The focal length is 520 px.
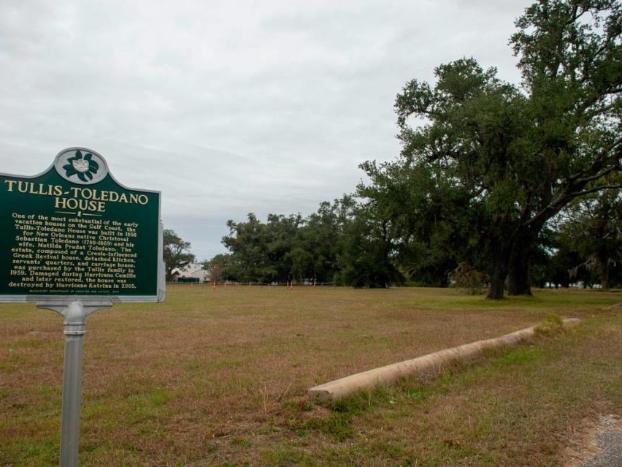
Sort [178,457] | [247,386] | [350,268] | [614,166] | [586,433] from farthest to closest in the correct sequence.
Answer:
[350,268] > [614,166] > [247,386] > [586,433] > [178,457]

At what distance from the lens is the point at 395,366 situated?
284 inches

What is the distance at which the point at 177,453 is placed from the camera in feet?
14.9

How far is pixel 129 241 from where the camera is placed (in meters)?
4.78

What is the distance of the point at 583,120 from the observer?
2131 cm

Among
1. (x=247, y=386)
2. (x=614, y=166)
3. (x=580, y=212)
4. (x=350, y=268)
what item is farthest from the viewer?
(x=350, y=268)

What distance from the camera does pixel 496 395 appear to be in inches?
260

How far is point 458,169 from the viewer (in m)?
27.4

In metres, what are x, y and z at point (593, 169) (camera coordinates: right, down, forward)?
(12.68, -2.85, 23.48)

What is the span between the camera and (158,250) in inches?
191

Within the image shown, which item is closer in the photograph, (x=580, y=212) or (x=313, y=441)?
(x=313, y=441)

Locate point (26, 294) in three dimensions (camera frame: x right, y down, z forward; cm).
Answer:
(-233, 50, 427)

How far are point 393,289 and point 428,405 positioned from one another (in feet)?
182

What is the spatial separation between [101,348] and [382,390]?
6341 mm

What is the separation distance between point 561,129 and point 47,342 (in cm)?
1934

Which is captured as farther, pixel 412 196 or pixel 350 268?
pixel 350 268

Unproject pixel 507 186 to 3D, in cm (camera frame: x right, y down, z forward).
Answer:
(861, -205, 2290)

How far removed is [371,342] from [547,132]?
552 inches

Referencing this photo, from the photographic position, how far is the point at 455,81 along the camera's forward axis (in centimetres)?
2807

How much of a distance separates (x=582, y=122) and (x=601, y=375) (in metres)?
16.3

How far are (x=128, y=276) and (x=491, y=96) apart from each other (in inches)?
863

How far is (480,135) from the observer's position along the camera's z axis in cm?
2420

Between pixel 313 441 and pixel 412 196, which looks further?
pixel 412 196
